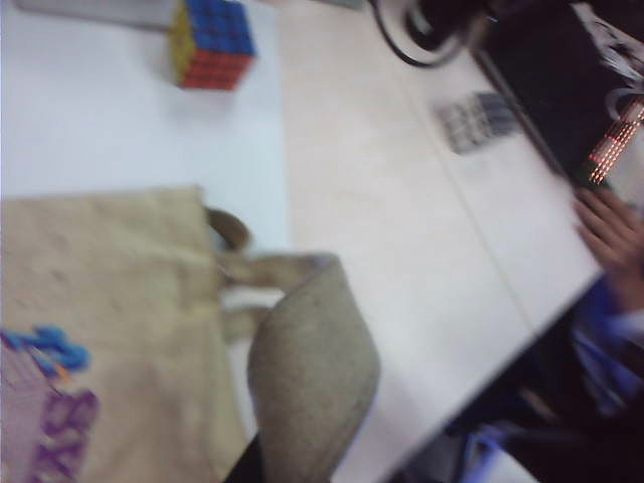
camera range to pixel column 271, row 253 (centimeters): 42
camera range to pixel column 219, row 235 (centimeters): 39
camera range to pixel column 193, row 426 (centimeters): 34
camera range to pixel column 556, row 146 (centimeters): 70
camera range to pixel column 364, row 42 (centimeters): 57
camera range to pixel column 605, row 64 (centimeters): 87
